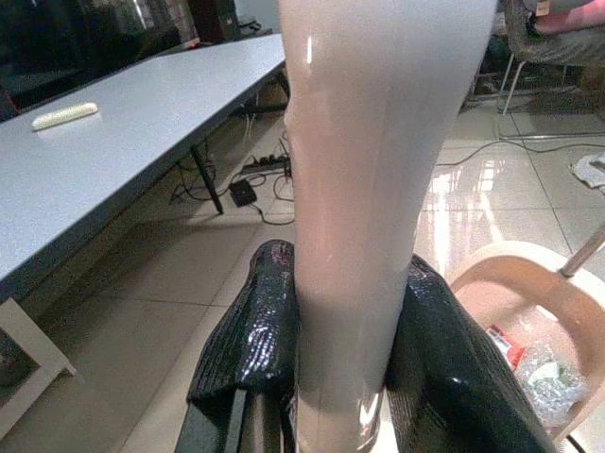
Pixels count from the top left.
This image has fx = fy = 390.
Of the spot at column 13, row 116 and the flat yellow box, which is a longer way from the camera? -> flat yellow box not visible
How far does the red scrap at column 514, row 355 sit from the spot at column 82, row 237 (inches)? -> 22.9 in
